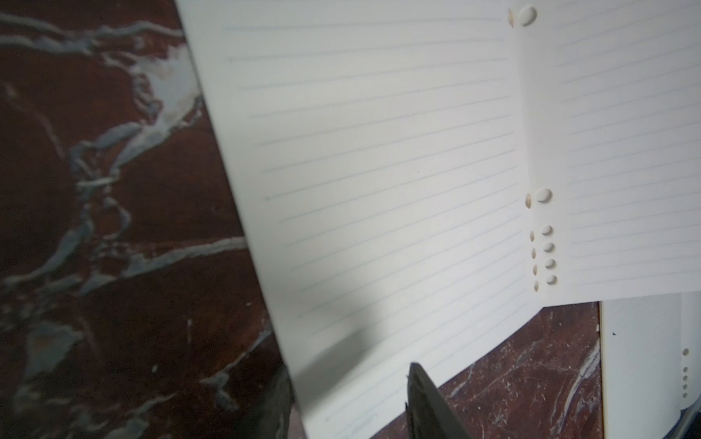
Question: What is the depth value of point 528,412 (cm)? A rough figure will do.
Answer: About 17 cm.

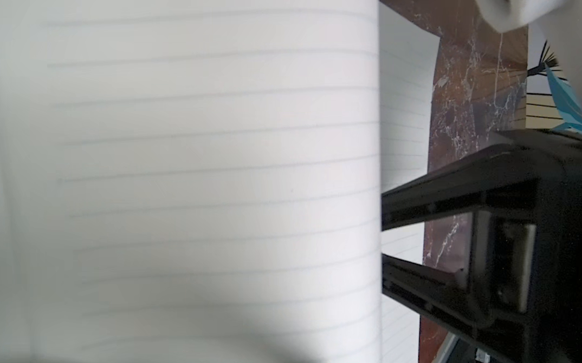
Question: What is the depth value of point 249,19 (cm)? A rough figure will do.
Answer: About 8 cm.

